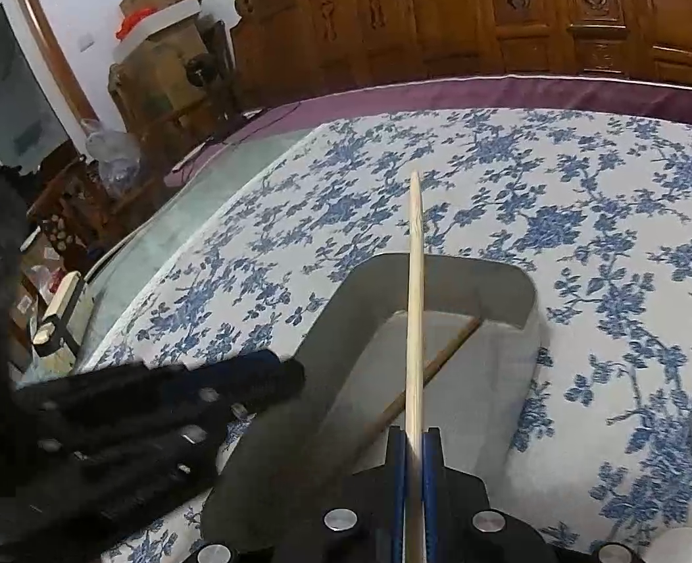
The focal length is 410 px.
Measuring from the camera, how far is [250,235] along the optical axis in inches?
19.65

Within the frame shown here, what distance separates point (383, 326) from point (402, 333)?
0.057 ft

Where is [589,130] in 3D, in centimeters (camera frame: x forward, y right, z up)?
(40.5, 28.3, 19.6)

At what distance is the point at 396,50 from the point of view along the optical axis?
1212 mm

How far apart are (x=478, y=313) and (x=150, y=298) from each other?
1.403ft

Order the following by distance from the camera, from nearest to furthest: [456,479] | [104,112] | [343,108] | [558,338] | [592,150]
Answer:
[456,479] → [558,338] → [592,150] → [343,108] → [104,112]

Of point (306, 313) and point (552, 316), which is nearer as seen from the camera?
point (552, 316)

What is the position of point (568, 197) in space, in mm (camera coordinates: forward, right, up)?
(325, 197, 83)

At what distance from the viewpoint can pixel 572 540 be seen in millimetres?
140

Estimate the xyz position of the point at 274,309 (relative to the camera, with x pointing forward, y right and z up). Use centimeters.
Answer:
(36.5, -6.5, -2.4)

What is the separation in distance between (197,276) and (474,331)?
35.3cm

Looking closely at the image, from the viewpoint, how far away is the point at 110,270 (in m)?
0.690

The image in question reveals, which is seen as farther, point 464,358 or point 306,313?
point 306,313

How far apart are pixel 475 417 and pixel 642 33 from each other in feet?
3.676

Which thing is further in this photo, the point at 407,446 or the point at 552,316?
the point at 552,316

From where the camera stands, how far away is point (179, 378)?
15.8cm

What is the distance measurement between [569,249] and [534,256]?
29mm

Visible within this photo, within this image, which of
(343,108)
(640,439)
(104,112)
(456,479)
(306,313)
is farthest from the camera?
(104,112)

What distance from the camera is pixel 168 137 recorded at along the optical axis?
1602mm

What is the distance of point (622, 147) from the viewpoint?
14.10 inches

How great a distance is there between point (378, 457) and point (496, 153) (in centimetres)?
35.9

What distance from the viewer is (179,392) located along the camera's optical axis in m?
0.149

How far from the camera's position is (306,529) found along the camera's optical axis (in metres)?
0.071
